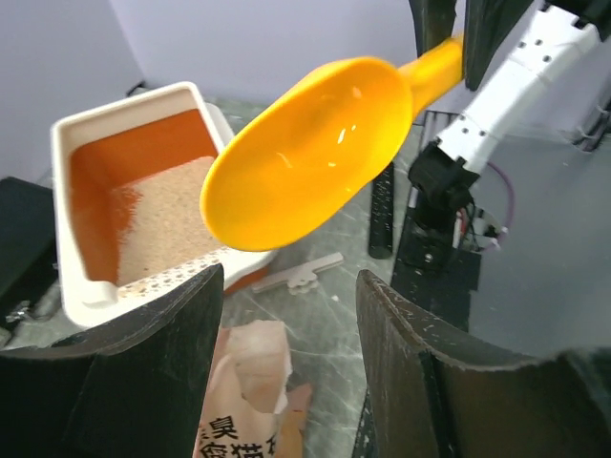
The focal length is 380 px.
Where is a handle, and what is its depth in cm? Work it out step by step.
Position in the image: (431, 75)
Endpoints: (424, 54), (446, 91)
Apparent size = √((446 − 424)² + (91 − 54)²) = 43 px
True size ≈ 2.4 cm
Distance from the camera = focal length × true size / apparent size = 380 × 2.4 / 43 = 21.2 cm
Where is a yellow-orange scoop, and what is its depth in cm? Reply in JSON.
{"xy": [302, 159], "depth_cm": 16.9}
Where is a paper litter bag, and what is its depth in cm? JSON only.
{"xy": [244, 403], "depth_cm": 30.2}
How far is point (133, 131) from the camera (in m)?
0.663
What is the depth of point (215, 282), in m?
0.137
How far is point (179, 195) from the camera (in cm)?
68.9
